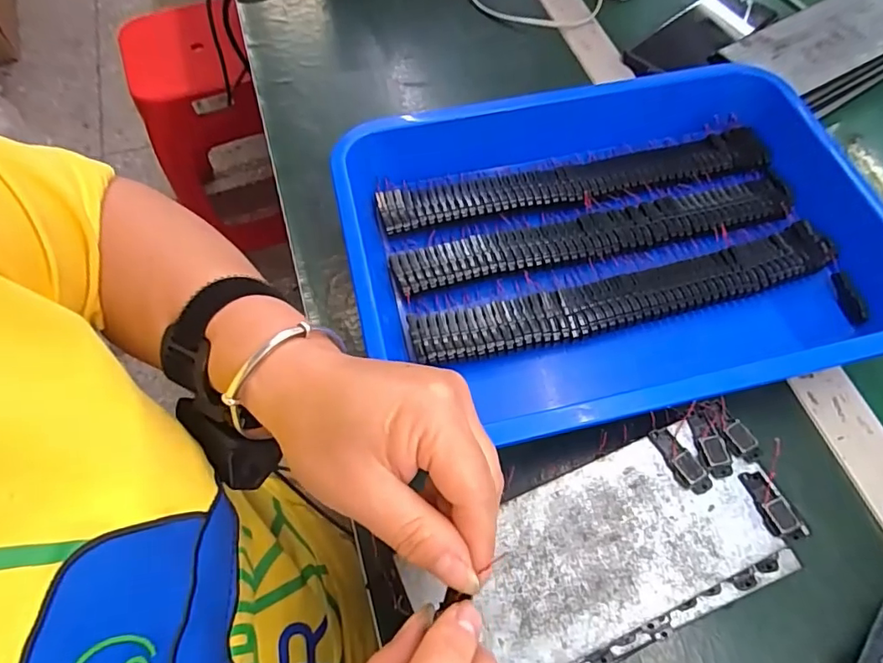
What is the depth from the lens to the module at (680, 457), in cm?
28.9
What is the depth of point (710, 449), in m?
0.29
